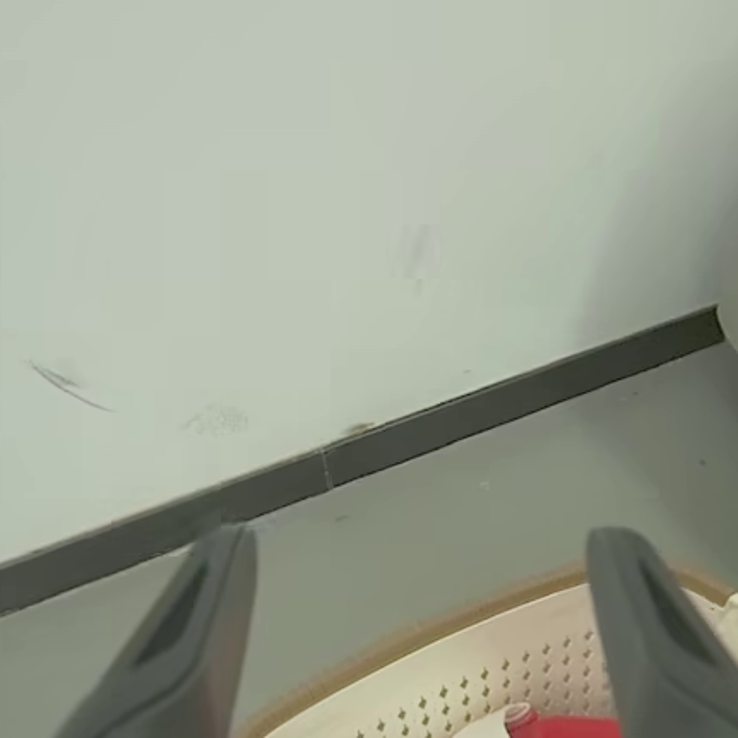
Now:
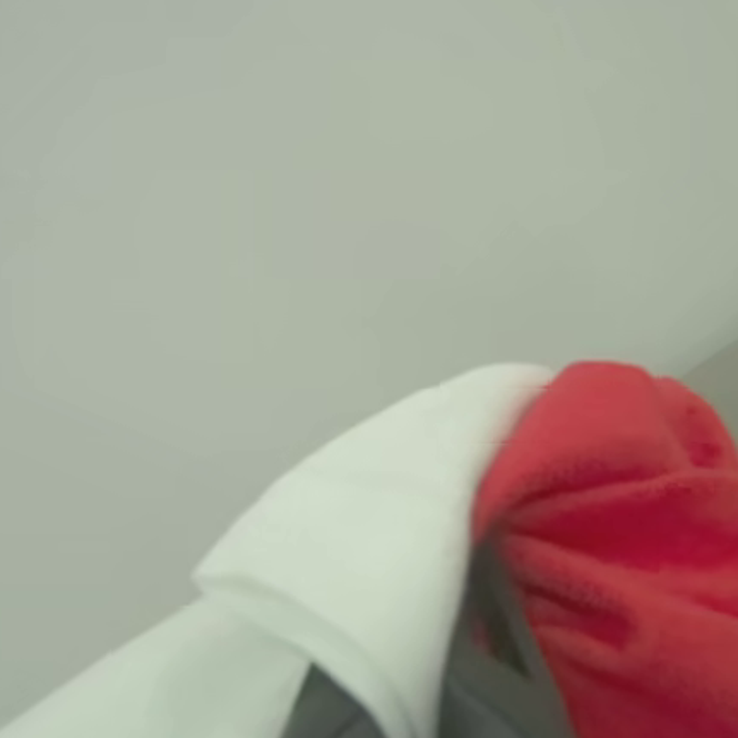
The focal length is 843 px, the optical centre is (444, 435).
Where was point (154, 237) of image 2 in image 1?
out of view
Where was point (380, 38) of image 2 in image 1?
out of view
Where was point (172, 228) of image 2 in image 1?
out of view
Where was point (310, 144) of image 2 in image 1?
out of view
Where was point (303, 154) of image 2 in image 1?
out of view
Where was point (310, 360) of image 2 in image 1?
out of view
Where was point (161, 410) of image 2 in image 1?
out of view
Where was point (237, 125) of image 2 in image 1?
out of view
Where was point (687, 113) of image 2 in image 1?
out of view
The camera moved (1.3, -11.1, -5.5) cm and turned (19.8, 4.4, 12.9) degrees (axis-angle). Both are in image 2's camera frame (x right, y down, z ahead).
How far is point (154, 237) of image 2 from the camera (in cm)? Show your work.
Same point in image 1: out of view, so can't triangulate
Depth ≈ 49.2 cm
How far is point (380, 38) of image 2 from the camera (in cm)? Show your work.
Same point in image 1: out of view, so can't triangulate
Depth ≈ 53.9 cm
